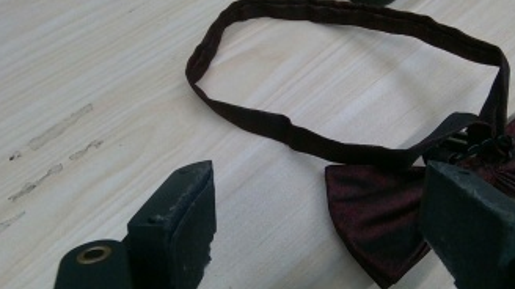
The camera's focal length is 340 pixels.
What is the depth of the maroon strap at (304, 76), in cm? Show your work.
Real span ≈ 15.7 cm
Endpoints: (189, 59), (505, 106)
Apparent span = √((505 − 189)² + (106 − 59)²) = 319 px
Distance = focal length × real span ÷ apparent span = 340 × 15.7 ÷ 319 = 16.7 cm
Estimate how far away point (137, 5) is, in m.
0.229
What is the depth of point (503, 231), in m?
0.068
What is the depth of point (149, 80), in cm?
19.8
